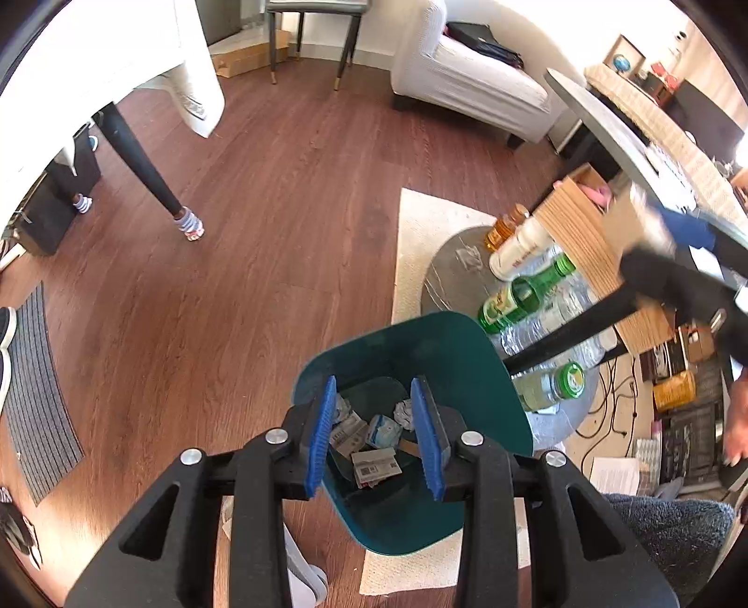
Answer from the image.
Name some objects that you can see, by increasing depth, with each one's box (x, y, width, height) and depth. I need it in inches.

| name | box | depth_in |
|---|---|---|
| clear plastic bottle | [551, 327, 67, 44] | 12.3 |
| clear plastic bottle | [501, 282, 91, 73] | 13.6 |
| dark green trash bin | [292, 311, 240, 244] | 14.2 |
| green glass bottle | [478, 253, 98, 80] | 15.3 |
| white plastic bottle | [489, 217, 65, 65] | 17.0 |
| clear plastic bottle | [523, 243, 40, 31] | 17.6 |

